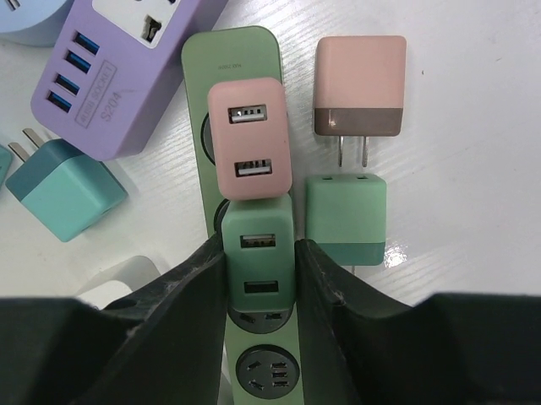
[request] Looking at this photo directly, which side of the picture is the round blue socket hub located at (32, 23) on, left or right?
1. left
2. right
[reply] 1
[request] Suppose the image is a map with north at the top. Is the green adapter located at (347, 204) north of the round blue socket hub located at (32, 23)?
1. yes
2. no
[reply] 2
[request] In a mirrored, selfie-style preview of this shot, which way from the round blue socket hub located at (32, 23) is the green adapter located at (347, 204): right or left?
1. left
2. right
[reply] 1
